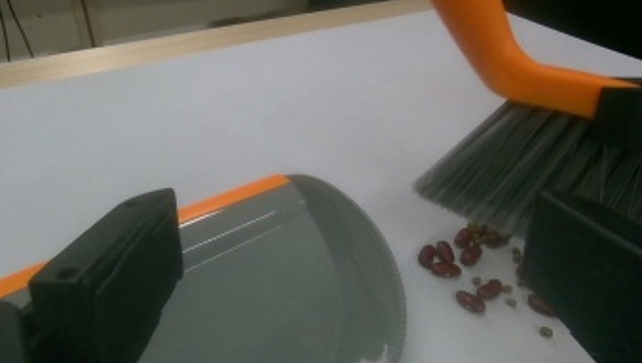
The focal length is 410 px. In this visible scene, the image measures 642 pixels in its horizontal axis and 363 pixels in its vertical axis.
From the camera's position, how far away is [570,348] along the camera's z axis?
0.198 metres

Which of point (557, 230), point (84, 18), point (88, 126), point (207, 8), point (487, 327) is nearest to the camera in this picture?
point (557, 230)

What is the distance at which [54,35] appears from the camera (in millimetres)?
1208

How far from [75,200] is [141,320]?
192 mm

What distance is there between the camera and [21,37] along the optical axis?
1120 mm

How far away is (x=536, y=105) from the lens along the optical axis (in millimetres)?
174

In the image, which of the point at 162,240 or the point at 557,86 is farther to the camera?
the point at 557,86

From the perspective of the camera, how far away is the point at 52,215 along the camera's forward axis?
0.730 feet

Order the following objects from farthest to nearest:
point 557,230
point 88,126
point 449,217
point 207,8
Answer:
point 207,8
point 88,126
point 449,217
point 557,230

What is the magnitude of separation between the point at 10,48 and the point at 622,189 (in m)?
1.426

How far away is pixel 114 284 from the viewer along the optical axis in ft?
0.220

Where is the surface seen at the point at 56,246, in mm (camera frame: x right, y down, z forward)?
(-136, 33, 207)

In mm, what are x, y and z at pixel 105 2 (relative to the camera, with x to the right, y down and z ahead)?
(-682, -564, 1278)

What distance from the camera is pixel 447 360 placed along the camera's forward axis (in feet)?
0.610

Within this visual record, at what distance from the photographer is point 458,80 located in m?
0.420

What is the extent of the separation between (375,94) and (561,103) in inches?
8.67

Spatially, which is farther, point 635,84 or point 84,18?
point 84,18

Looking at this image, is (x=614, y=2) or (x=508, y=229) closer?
(x=508, y=229)

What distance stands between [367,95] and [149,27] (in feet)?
4.286

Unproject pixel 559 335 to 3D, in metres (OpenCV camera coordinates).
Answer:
(0.116, 0.075, 0.203)

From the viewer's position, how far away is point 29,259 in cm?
19.9

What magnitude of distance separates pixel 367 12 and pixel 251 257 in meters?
0.506

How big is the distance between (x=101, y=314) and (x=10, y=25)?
1385 mm
